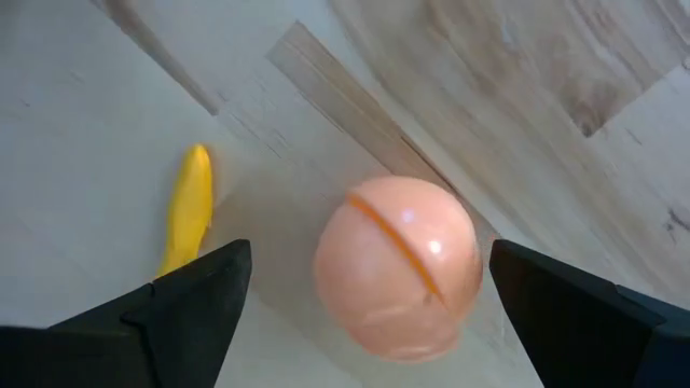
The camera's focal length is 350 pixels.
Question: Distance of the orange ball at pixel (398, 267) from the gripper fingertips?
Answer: 17 mm

